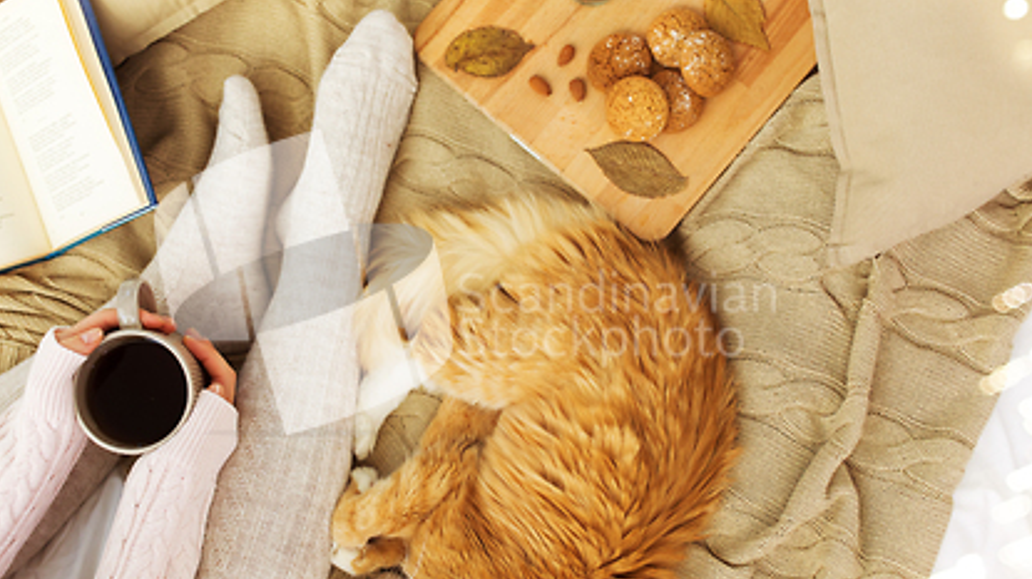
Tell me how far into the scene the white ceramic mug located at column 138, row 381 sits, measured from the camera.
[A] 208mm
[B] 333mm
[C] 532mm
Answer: [C] 532mm
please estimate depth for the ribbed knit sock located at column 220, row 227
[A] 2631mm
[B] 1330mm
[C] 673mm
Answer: [C] 673mm
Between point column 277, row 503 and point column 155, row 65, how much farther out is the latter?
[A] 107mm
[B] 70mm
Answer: [A] 107mm
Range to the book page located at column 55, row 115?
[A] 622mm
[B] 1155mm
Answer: [A] 622mm
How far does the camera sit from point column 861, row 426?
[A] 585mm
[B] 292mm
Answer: [A] 585mm
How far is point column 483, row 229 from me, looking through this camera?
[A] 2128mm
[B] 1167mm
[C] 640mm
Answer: [C] 640mm
